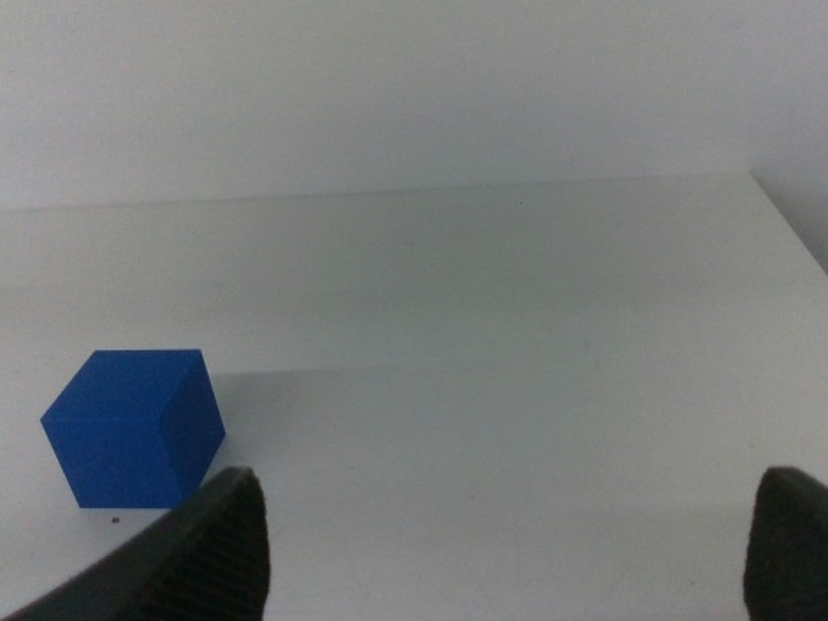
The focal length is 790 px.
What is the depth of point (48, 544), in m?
0.33
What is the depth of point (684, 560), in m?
0.30
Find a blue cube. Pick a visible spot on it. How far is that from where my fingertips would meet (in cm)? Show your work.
Where the fingertips would meet: pixel (503, 535), depth ≈ 11.9 cm
Blue cube: pixel (134, 428), depth ≈ 31.7 cm
Ahead = object depth - fingertip depth = 31.7 - 11.9 = 19.8 cm
Right of the fingertips ≈ -13.4 cm
Down from the fingertips ≈ 1.1 cm
Distance = √(ahead² + right² + down²) = √(19.8² + (-13.4)² + 1.1²) = 23.9 cm
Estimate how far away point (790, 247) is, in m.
0.52
